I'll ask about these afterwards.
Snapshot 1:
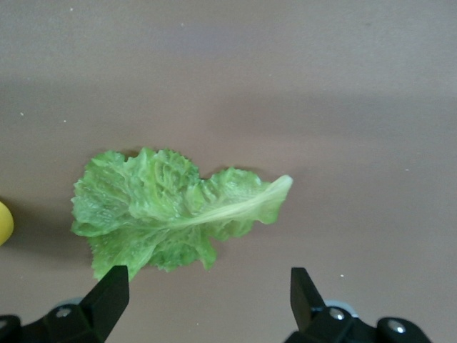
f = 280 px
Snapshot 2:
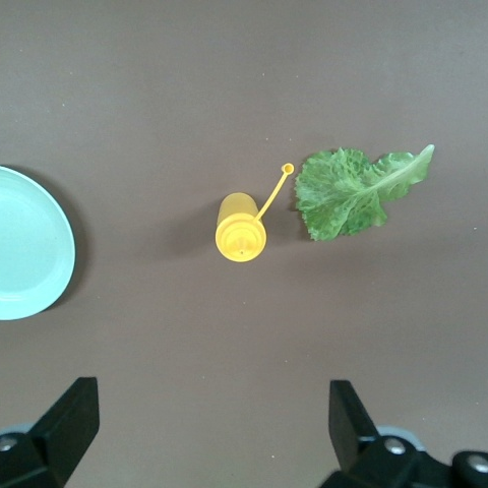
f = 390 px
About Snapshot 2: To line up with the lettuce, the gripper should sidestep right.
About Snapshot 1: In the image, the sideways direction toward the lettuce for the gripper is left.
